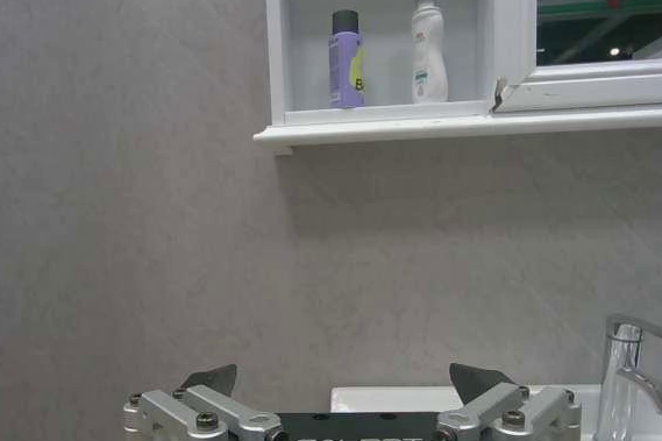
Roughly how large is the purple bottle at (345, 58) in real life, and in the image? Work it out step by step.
Actual span: about 12.0 cm
Edge pixels: (345, 10), (347, 107)
Span in pixels = sqrt((347 - 345)^2 + (107 - 10)^2) = 97 px
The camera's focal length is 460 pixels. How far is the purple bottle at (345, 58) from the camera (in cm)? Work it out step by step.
Distance from the camera = focal length * actual span / span in pixels = 460 * 12.0 / 97 = 56.9 cm
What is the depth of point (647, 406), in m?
0.646
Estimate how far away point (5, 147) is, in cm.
71.1
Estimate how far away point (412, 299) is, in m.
0.681
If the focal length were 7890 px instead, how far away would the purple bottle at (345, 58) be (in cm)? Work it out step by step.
Distance from the camera = focal length * actual span / span in pixels = 7890 * 12.0 / 97 = 976.1 cm
